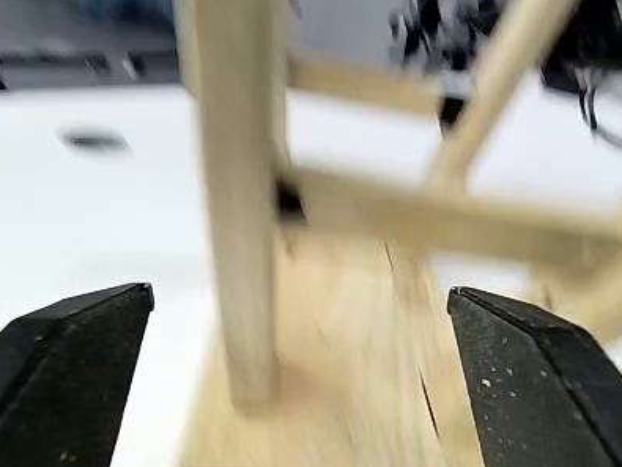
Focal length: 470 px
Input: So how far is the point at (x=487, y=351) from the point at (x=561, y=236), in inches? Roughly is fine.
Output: 3
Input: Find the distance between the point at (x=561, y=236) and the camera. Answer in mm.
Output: 139
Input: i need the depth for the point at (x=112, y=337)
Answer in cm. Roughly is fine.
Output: 8
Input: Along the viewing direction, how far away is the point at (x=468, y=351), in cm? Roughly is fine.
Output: 9
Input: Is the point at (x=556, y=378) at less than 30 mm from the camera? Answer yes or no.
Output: no
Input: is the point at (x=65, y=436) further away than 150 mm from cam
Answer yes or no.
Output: no
